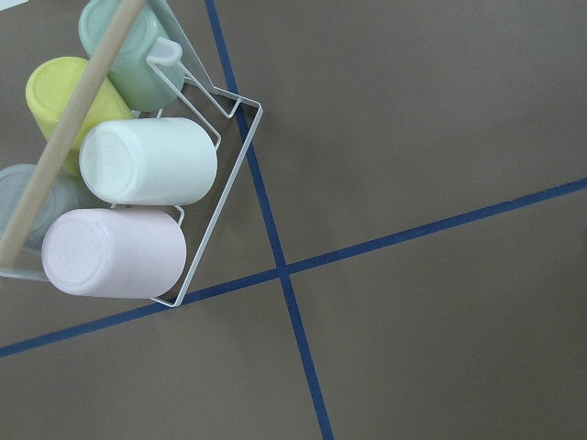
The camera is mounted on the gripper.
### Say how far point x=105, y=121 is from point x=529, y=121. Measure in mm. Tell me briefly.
393 millimeters

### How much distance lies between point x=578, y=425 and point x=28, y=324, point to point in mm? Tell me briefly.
Somewhere around 540 millimeters.

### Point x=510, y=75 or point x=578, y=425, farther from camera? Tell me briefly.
Point x=510, y=75 lies farther out.

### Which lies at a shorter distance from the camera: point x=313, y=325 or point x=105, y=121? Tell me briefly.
Point x=105, y=121 is nearer the lens.

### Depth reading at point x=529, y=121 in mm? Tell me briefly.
About 429 millimeters.

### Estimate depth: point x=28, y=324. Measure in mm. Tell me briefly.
Depth: 444 millimeters.

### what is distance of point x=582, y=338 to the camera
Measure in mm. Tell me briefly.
The camera is 390 millimeters from point x=582, y=338.

